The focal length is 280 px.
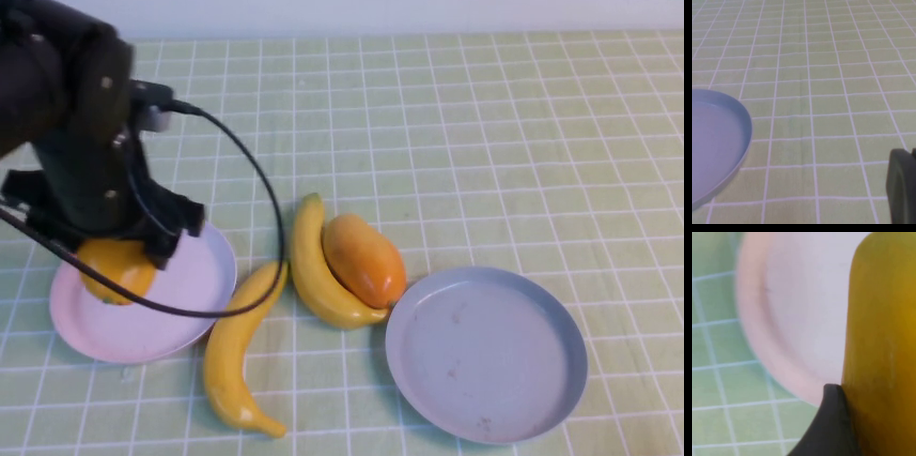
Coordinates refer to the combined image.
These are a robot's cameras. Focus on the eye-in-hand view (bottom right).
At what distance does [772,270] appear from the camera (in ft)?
0.794

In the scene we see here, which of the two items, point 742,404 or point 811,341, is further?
point 742,404

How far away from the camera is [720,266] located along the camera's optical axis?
0.254m

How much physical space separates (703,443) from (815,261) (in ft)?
0.688

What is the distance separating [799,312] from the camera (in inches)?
9.61

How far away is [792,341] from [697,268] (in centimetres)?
10.8

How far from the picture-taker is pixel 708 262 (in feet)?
0.839

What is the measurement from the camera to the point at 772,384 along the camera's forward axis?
0.862 feet

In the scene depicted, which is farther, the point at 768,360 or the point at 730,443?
the point at 730,443

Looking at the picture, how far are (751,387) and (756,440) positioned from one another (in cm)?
5.4

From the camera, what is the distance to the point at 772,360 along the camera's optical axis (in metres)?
0.245

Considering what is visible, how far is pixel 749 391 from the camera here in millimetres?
269

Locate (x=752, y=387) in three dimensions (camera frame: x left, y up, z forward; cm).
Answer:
(4.9, -4.1, 26.7)

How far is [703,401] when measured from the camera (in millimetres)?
280

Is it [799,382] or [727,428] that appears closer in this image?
[799,382]

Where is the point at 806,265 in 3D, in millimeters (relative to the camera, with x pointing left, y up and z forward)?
(-2, 65, 236)
